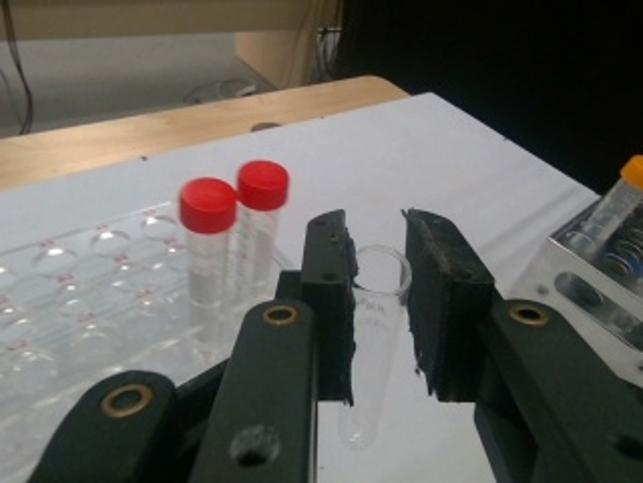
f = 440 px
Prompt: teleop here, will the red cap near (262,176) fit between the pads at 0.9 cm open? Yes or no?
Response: no

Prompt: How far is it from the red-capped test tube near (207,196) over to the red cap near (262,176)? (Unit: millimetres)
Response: 25 mm

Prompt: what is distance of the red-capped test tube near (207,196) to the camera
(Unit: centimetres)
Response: 15.8 cm

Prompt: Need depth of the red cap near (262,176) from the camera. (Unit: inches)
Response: 6.8 in

